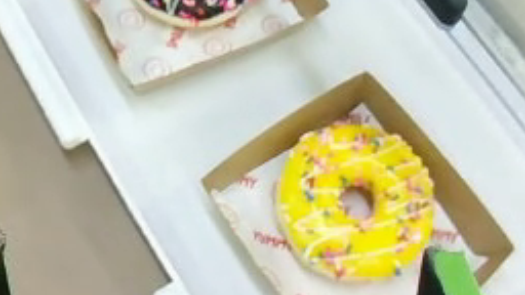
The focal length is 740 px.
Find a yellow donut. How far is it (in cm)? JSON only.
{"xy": [343, 158], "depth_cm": 41.7}
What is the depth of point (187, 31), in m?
0.470
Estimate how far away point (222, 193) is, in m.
0.432
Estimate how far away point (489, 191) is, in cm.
44.9
